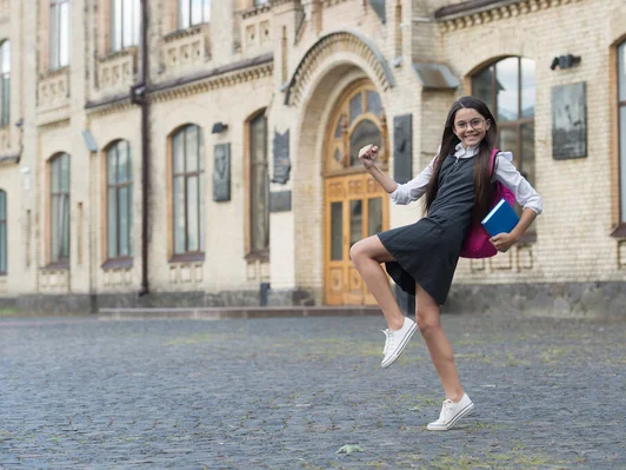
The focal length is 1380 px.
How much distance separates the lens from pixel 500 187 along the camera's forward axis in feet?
23.6

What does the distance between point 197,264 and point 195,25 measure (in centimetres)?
553

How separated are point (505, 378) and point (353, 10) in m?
16.3

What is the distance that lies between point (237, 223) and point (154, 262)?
3764mm

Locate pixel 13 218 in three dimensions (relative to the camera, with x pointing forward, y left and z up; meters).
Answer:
(40.27, 8.70, 0.48)

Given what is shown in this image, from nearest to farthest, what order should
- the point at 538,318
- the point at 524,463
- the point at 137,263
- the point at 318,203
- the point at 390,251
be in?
the point at 524,463, the point at 390,251, the point at 538,318, the point at 318,203, the point at 137,263

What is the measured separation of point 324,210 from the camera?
2806cm

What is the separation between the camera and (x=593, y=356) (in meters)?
12.4

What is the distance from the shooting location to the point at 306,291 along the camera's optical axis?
2785 cm

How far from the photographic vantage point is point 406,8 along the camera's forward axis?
24.0 metres

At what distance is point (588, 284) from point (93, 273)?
17507 mm

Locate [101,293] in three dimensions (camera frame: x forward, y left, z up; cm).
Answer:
(3490, 532, -148)

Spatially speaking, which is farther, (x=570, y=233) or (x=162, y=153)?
(x=162, y=153)

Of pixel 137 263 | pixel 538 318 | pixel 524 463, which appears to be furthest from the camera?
pixel 137 263

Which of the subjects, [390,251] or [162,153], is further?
[162,153]

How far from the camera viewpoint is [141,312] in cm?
2681

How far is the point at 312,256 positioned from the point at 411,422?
20.5 m

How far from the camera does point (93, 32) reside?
3580cm

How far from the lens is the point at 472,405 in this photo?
7.14 m

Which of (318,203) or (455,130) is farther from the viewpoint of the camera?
(318,203)

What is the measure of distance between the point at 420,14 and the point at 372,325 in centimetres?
647

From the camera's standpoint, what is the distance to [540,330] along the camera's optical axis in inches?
682

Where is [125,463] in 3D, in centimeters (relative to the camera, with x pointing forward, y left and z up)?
(611, 83, -101)
